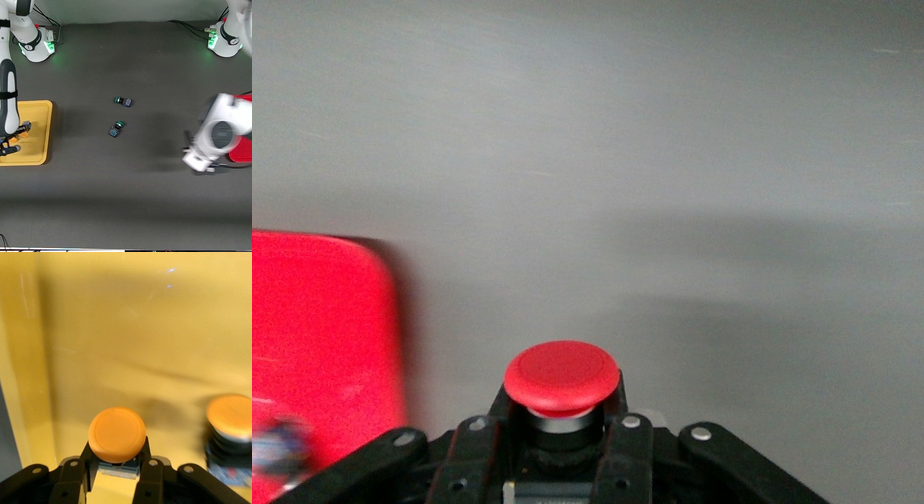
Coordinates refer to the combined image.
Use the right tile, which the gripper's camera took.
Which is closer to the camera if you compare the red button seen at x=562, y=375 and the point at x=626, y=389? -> The red button seen at x=562, y=375
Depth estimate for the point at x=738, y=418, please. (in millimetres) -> Roughly 323 millimetres
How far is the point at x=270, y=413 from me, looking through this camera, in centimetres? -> Roughly 36.0 centimetres
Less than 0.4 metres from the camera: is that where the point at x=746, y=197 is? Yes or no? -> Yes
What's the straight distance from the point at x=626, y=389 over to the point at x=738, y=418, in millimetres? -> Roughly 92 millimetres
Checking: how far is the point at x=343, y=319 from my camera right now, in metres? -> Roughly 0.331 metres
